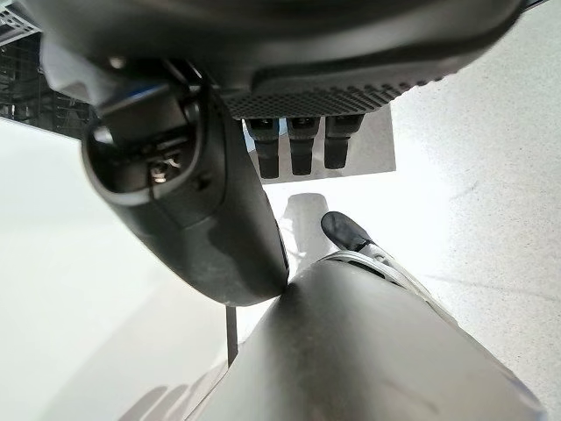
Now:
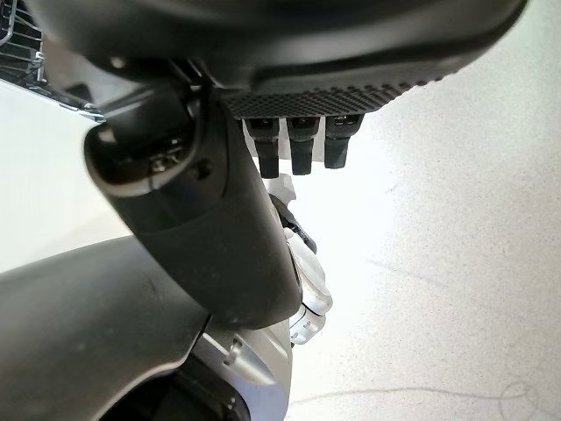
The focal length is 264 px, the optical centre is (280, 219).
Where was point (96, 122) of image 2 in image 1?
hidden
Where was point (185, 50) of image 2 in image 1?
on the gripper
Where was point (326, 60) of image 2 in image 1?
on the gripper
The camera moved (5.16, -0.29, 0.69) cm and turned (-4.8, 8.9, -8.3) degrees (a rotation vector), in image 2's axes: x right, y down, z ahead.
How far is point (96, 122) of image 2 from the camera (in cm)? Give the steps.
Same point in image 1: hidden, so can't triangulate
Depth ≈ 46.1 cm
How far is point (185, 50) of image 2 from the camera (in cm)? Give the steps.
Same point in image 1: it moves with the camera, so can't triangulate
Depth ≈ 4.7 cm
